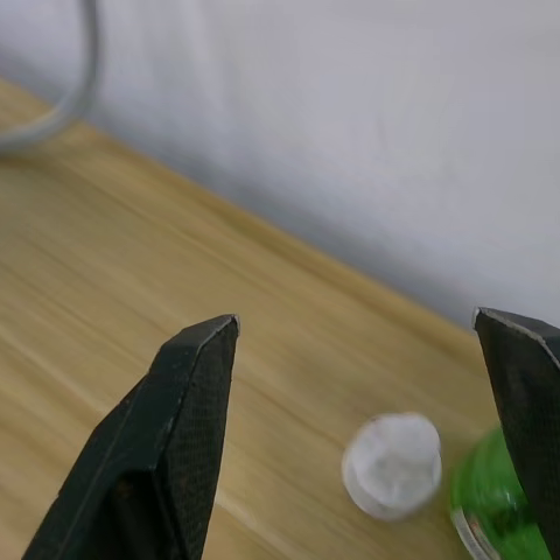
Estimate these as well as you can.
<question>how wide would u say the white cap is</question>
<answer>approx. 1.2 inches</answer>
<question>How far is the green bottle seen at 481,527 from the white cap seen at 393,455?</question>
<answer>approx. 1.2 inches</answer>
